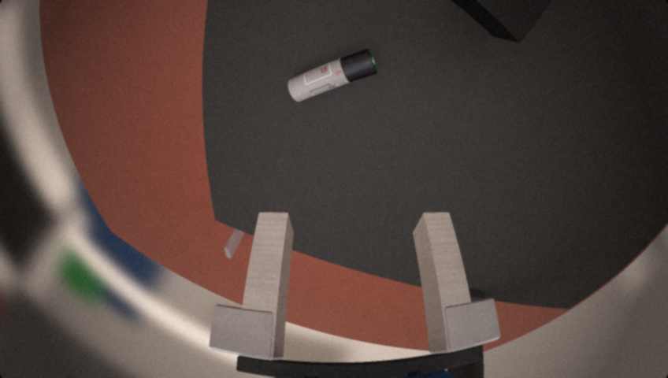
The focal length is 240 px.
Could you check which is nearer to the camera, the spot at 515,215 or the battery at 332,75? the battery at 332,75
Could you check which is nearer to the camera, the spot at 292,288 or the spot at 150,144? the spot at 150,144
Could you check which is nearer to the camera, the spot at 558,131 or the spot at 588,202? the spot at 558,131
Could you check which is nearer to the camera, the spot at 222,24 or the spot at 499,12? the spot at 499,12
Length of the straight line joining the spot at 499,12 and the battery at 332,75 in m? 0.127 meters
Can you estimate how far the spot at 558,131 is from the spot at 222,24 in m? 0.338 meters
